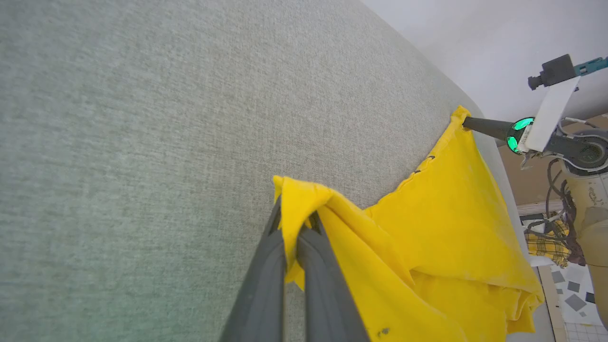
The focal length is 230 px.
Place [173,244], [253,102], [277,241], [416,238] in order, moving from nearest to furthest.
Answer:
[277,241], [173,244], [253,102], [416,238]

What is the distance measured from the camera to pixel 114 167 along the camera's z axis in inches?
3.70

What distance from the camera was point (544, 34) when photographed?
1.741ft

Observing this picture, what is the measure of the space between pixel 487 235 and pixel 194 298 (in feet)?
1.070

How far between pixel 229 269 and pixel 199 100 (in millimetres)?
86

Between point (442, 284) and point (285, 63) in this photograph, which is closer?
point (285, 63)

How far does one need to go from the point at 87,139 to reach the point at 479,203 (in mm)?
381

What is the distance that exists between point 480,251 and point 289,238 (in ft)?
0.924

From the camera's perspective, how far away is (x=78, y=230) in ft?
0.275

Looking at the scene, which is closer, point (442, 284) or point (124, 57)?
point (124, 57)

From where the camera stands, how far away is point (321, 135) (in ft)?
0.542

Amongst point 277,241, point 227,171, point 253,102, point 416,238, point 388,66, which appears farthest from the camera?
point 388,66

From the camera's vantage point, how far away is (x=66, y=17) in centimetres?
9.8

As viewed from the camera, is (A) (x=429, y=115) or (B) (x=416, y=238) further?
(A) (x=429, y=115)

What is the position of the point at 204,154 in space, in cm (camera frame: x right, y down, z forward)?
(-4.8, -0.5, 11.6)

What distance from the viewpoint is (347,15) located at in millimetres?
257

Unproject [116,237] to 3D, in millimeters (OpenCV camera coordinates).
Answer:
(-73, 29, 90)

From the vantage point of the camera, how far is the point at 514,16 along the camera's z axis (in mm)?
492

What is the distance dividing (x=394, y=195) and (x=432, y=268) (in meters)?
0.069

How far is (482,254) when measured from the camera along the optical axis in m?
0.255

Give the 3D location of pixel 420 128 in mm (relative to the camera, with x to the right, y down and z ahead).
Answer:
(132, -40, 264)

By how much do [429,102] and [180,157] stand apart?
0.310 meters

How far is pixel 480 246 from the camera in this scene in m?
0.258
